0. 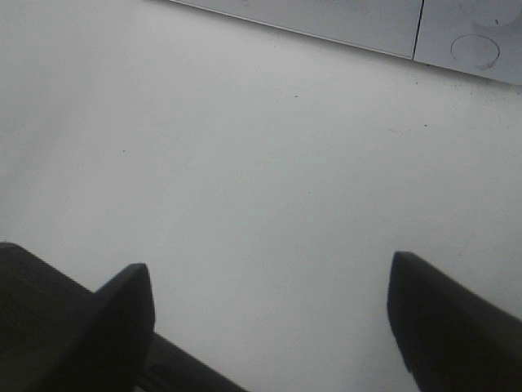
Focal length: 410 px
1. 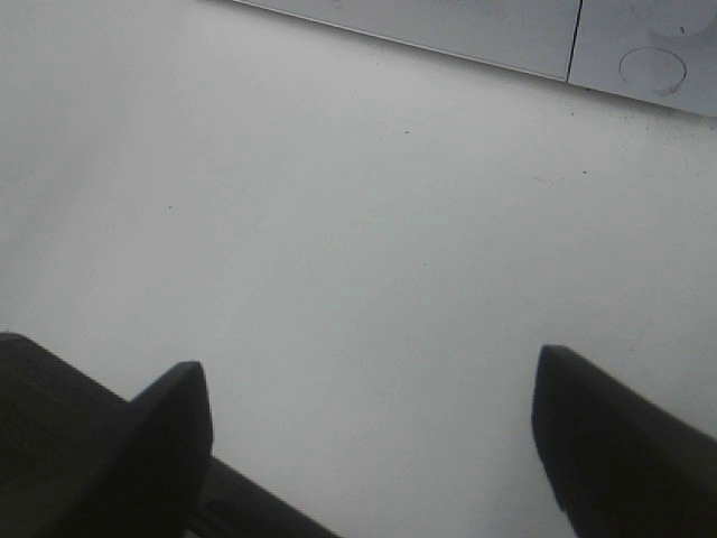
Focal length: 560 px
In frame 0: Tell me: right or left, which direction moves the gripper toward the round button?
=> Right.
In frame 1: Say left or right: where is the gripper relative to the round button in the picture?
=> Left.
